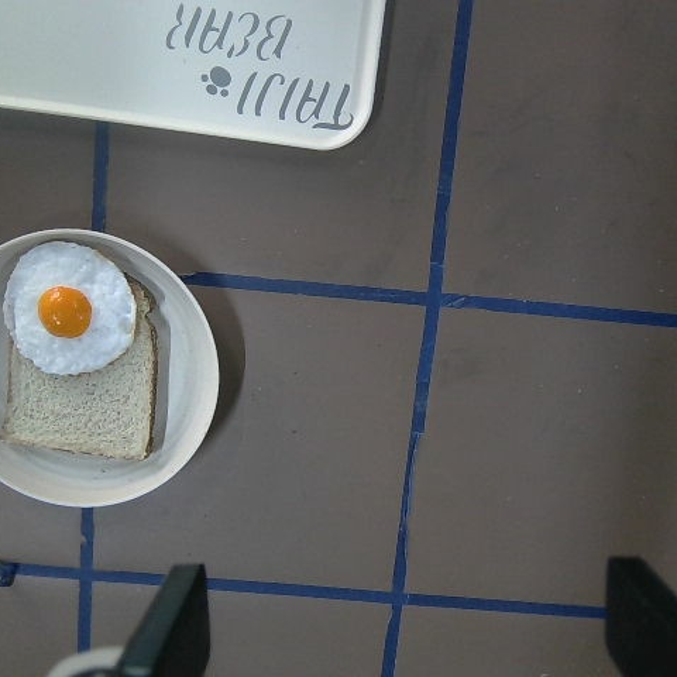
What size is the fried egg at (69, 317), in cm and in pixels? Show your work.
True span ≈ 9.1 cm
Opposite edges: (69, 243), (69, 374)
Span in the image = 374 - 243 = 131 px
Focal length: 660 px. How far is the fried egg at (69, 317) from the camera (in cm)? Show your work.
Distance from the camera = focal length × true span / span in the image = 660 × 9.1 / 131 = 45.8 cm
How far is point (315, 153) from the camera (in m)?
0.461
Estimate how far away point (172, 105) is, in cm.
45.2
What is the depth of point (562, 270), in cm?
47.7
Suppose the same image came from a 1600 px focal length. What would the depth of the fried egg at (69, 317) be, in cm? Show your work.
Distance from the camera = focal length × true span / span in the image = 1600 × 9.1 / 131 = 111.1 cm
